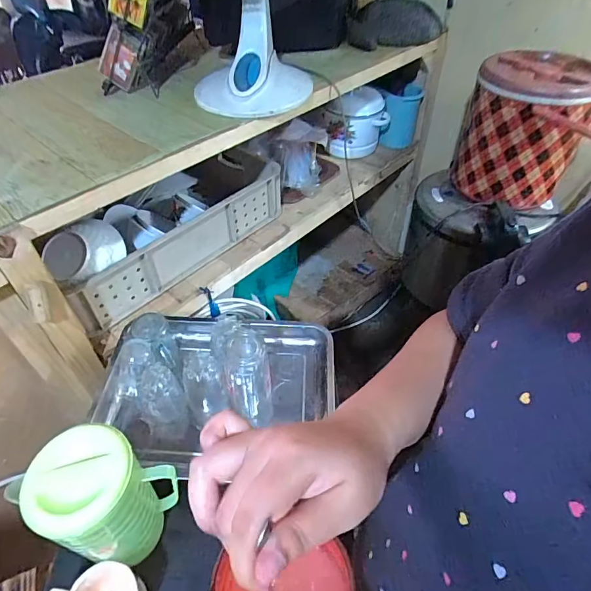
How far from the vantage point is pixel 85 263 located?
2.542 feet

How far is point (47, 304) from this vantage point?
0.615m

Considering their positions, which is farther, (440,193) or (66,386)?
(440,193)

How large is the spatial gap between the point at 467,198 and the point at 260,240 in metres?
0.577

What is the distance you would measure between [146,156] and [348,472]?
1.983ft

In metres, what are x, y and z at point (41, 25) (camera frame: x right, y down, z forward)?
(-1.342, -1.421, 2.031)

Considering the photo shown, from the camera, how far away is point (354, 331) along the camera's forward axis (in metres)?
1.560

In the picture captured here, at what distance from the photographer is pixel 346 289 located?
155.0 centimetres

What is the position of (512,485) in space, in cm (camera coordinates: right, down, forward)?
(11.3, 9.9, 22.7)

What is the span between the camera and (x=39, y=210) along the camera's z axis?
56.6cm

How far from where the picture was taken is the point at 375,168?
126.5 centimetres

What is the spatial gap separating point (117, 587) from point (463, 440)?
49.3 centimetres

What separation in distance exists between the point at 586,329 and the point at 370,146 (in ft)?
3.911

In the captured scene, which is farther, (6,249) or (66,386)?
(66,386)

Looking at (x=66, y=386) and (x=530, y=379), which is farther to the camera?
(x=66, y=386)

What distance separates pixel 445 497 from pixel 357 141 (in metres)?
1.168

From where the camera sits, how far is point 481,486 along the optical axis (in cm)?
24.0

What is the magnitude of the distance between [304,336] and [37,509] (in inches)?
18.29

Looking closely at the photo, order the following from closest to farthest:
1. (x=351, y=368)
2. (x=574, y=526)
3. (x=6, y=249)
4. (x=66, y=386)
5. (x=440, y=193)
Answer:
(x=574, y=526) → (x=6, y=249) → (x=66, y=386) → (x=440, y=193) → (x=351, y=368)

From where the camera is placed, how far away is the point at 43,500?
411 millimetres

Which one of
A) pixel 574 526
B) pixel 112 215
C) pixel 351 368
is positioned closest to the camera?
pixel 574 526

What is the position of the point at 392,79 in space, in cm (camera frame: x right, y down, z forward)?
(28.2, -62.9, 117.5)

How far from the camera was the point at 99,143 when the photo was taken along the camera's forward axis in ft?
2.237
